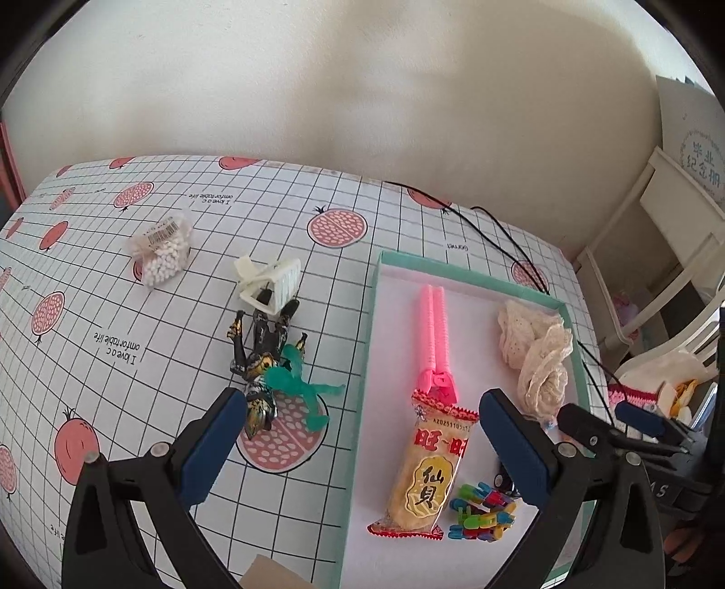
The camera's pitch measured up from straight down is 38°.
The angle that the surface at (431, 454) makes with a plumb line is 81°.
